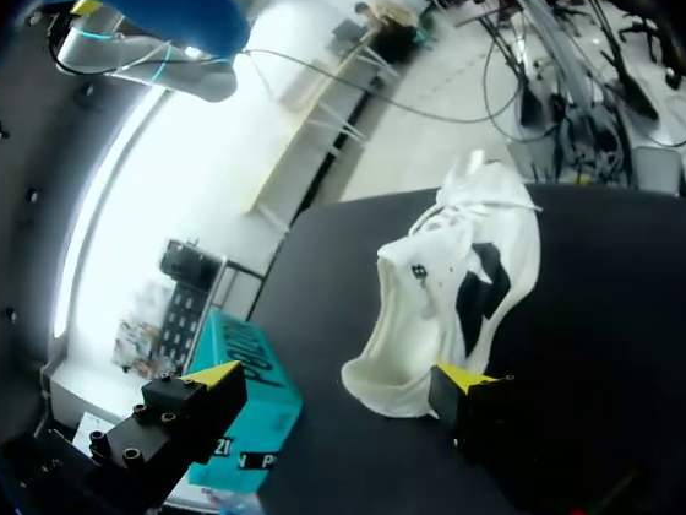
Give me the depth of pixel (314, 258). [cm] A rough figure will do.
Close to 64 centimeters.

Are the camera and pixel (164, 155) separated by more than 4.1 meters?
No

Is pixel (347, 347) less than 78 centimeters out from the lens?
Yes

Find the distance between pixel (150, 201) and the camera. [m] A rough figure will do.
2.31 meters or so.

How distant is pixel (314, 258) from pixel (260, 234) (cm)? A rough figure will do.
Around 253 centimeters, point to point.

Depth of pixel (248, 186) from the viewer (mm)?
I'd estimate 2857 millimeters.

